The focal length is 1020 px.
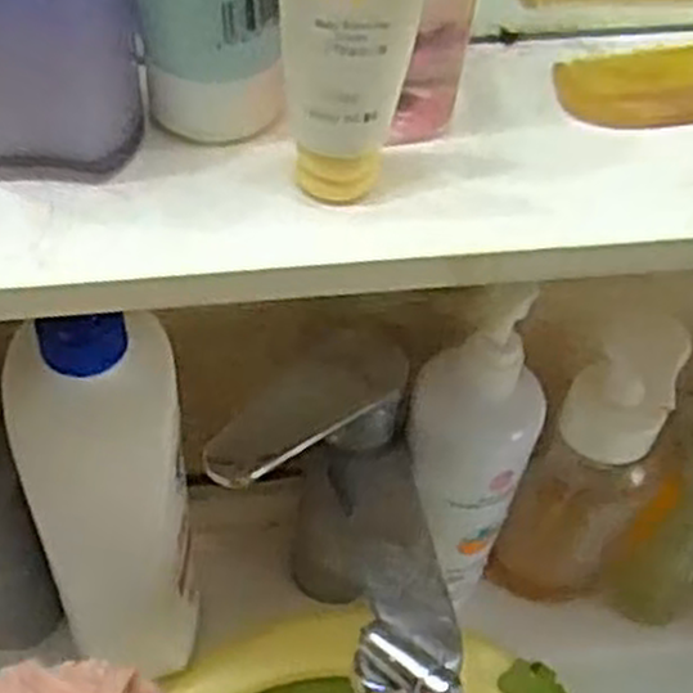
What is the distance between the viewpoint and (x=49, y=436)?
0.416m

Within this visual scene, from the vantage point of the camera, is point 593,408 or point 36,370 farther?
point 593,408

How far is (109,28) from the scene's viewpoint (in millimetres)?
316

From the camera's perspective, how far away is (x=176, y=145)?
0.357m

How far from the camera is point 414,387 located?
0.496 metres

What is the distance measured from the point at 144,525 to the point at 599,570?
0.894 ft

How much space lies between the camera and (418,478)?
502 mm

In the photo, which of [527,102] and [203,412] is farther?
[203,412]

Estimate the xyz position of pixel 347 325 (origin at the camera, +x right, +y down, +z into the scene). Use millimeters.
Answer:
(0, -9, 522)

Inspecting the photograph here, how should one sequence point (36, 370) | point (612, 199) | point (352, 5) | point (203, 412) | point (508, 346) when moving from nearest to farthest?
point (352, 5), point (612, 199), point (36, 370), point (508, 346), point (203, 412)

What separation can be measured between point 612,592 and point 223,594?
22.4cm

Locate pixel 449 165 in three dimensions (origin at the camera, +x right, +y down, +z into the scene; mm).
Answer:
(33, -59, 359)

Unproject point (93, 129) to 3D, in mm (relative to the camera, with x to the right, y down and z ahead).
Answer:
(-80, -67, 328)

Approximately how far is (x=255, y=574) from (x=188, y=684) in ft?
0.265

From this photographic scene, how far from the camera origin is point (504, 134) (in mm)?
370

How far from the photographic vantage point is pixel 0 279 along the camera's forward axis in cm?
31.4

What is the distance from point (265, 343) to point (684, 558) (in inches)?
9.73

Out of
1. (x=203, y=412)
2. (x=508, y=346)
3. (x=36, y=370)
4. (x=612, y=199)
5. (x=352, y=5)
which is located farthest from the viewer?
(x=203, y=412)

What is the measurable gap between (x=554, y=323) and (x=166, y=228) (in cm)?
28.5

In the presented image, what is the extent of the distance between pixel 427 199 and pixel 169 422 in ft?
0.489

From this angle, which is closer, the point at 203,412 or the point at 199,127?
the point at 199,127

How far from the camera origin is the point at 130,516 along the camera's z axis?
428mm

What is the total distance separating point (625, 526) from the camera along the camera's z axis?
550 mm
